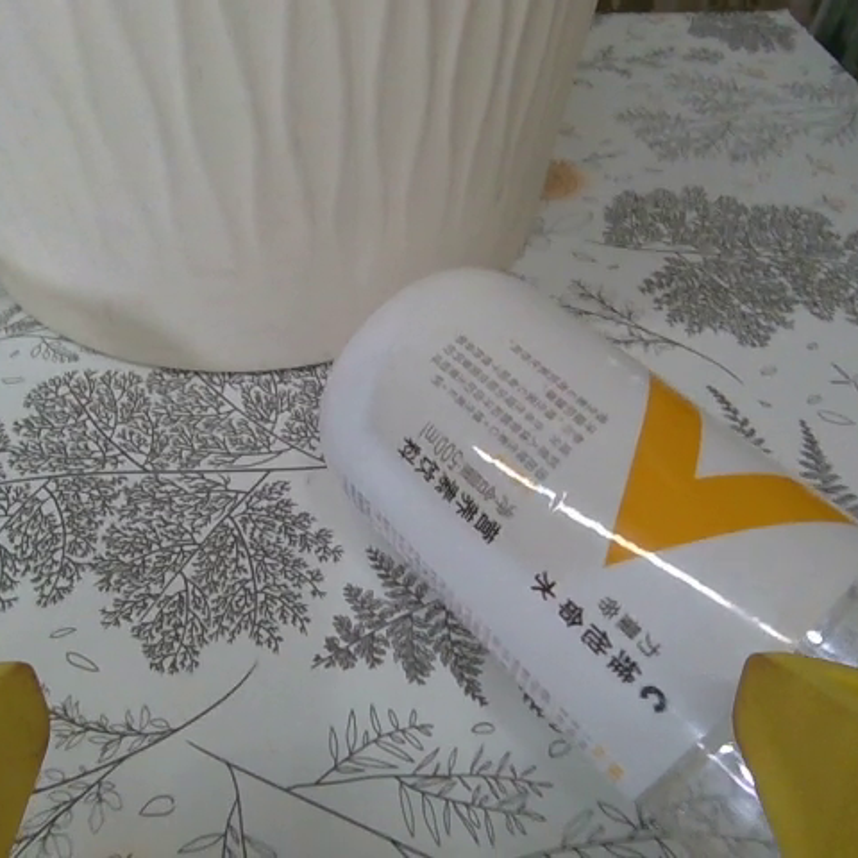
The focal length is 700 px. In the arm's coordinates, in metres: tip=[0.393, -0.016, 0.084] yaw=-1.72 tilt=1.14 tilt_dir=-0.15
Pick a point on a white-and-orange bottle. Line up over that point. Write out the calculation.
White-and-orange bottle: at (556, 556)
Going straight down, the gripper lands at: (391, 810)
Gap right in the image ≈ 0.028 m
Gap up in the image ≈ 0.027 m
Image right, in the arm's axes = (cos(yaw), sin(yaw)) = (cos(-1.72), sin(-1.72)) = (-0.149, -0.989)
Image up, in the arm's axes = (-sin(yaw), cos(yaw)) = (0.989, -0.149)
Move = gap right * image right + gap up * image up = 0.028 * (-0.149, -0.989) + 0.027 * (0.989, -0.149) = (0.023, -0.032) m
Goal = tip + move = (0.393, -0.016) + (0.023, -0.032) = (0.416, -0.048) m
Distance to move = sqrt(0.023^2 + (-0.032)^2) = 0.039 m
Lined up before the move (within 0.02 m)? 0.039 >= 0.02, so no
